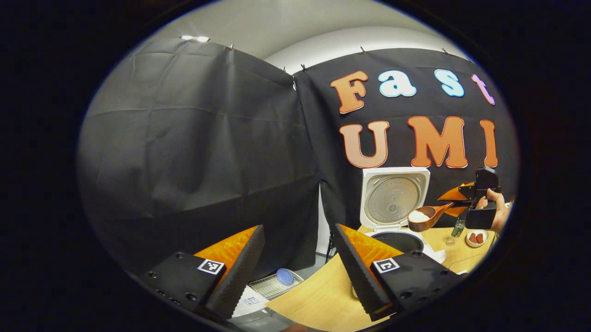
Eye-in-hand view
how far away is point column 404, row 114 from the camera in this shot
Point column 404, row 114 sits about 62.1 cm away.
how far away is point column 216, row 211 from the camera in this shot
Point column 216, row 211 sits about 44.9 cm away.
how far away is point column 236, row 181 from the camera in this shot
Point column 236, row 181 sits about 53.9 cm away.
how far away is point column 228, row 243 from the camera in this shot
Point column 228, row 243 sits about 9.8 cm away.
